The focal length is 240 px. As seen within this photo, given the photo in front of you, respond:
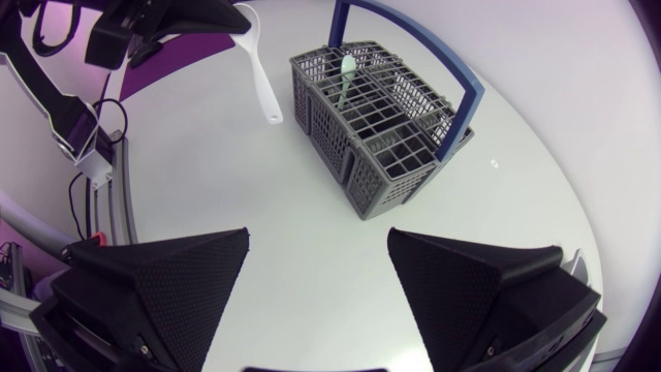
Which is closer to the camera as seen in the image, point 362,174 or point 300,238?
point 362,174

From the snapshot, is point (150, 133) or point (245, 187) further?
point (150, 133)

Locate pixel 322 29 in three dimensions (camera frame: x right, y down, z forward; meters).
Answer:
(0.005, -0.406, 0.570)

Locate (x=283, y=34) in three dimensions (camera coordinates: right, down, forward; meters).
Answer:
(-0.101, -0.376, 0.548)

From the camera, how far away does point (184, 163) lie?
0.337 metres

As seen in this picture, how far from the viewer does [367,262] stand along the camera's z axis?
280mm

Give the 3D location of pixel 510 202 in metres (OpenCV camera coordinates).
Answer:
(0.353, 0.052, 0.330)

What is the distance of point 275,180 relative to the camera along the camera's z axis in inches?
13.05

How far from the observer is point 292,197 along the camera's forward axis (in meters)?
0.320

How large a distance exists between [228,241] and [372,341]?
0.251m

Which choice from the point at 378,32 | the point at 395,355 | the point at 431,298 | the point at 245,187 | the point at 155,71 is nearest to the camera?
the point at 431,298

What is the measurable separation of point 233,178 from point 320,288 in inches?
7.74

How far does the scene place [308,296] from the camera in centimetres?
25.7

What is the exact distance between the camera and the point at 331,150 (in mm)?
301

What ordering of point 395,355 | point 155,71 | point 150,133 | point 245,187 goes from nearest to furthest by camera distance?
1. point 395,355
2. point 245,187
3. point 150,133
4. point 155,71

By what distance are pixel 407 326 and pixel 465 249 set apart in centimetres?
25.8

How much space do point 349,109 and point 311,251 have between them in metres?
0.178

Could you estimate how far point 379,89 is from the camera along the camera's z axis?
25.9 centimetres

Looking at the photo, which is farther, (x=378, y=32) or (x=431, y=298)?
(x=378, y=32)

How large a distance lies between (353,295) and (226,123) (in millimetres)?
336

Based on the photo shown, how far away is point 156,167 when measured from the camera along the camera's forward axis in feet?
1.086

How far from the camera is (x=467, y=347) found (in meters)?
0.042

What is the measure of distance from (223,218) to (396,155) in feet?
0.770
